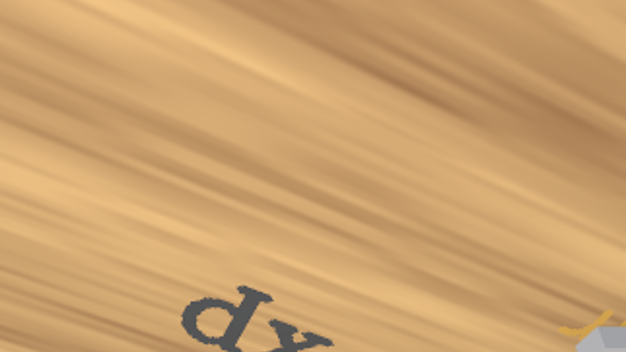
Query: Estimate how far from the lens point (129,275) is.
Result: The z-distance from the camera to point (129,275) is 110 millimetres.
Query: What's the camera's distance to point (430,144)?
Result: Point (430,144) has a depth from the camera of 93 millimetres.
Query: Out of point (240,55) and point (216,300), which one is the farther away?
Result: In terms of distance to the camera, between point (240,55) and point (216,300) the larger belongs to point (216,300).
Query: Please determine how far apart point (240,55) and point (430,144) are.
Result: Point (430,144) lies at a distance from point (240,55) of about 28 millimetres.
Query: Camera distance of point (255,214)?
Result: From the viewpoint of this photo, point (255,214) is 102 millimetres away.
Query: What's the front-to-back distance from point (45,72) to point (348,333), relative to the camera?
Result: Taking point (45,72) as the reference, point (348,333) is farther away by 22 millimetres.
